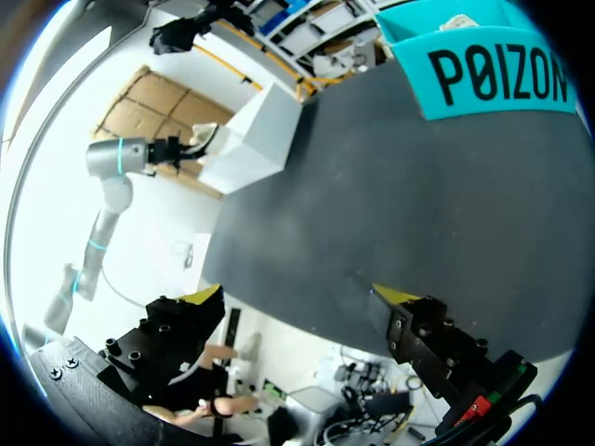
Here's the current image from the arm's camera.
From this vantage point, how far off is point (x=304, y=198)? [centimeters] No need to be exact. 42 cm
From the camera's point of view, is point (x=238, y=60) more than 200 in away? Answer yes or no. No
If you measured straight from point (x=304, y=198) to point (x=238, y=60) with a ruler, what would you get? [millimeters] 2227 mm
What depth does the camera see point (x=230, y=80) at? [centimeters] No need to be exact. 162 cm
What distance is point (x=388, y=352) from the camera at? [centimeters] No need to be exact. 19 cm
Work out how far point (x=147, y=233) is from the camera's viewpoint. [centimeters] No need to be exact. 116 cm
